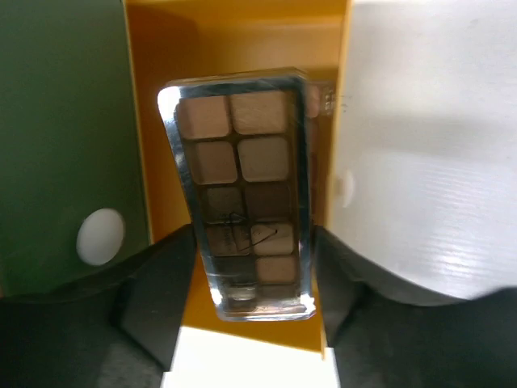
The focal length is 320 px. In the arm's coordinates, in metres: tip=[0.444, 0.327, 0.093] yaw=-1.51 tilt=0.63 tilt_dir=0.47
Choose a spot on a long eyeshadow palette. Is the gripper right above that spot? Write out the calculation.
Long eyeshadow palette: pixel (242, 202)
Spot straight below the gripper: (253, 232)
Error right in the picture ≈ 0.003 m
Error up in the picture ≈ 0.022 m
Picture right, in the arm's axes = (cos(yaw), sin(yaw)) = (cos(-1.51), sin(-1.51)) = (0.061, -0.998)
Picture up, in the arm's axes = (-sin(yaw), cos(yaw)) = (0.998, 0.061)
Move = error right × picture right + error up × picture up = 0.003 × (0.061, -0.998) + 0.022 × (0.998, 0.061) = (0.022, -0.002) m
Goal = tip + move = (0.444, 0.327) + (0.022, -0.002) = (0.466, 0.325) m
Distance to move = √(0.022² + (-0.002)²) = 0.022 m
Lined up (within 0.02 m)? 0.022 ≥ 0.02, so no
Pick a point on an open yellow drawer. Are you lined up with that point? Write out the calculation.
Open yellow drawer: pixel (242, 48)
Spot straight below the gripper: (253, 232)
Error right in the picture ≈ -0.029 m
Error up in the picture ≈ 0.089 m
Picture right, in the arm's axes = (cos(yaw), sin(yaw)) = (cos(-1.51), sin(-1.51)) = (0.061, -0.998)
Picture up, in the arm's axes = (-sin(yaw), cos(yaw)) = (0.998, 0.061)
Move = error right × picture right + error up × picture up = -0.029 × (0.061, -0.998) + 0.089 × (0.998, 0.061) = (0.087, 0.034) m
Goal = tip + move = (0.444, 0.327) + (0.087, 0.034) = (0.531, 0.361) m
Distance to move = √(0.087² + 0.034²) = 0.093 m
Lined up (within 0.02 m)? 0.093 ≥ 0.02, so no
